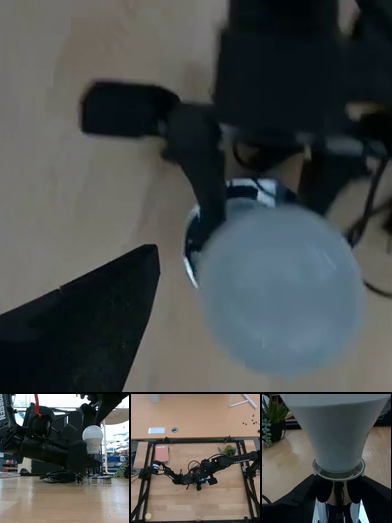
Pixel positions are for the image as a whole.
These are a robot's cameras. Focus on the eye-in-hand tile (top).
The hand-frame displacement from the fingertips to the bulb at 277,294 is 0.0 in to the left, 0.8 in down and 0.3 in forward.
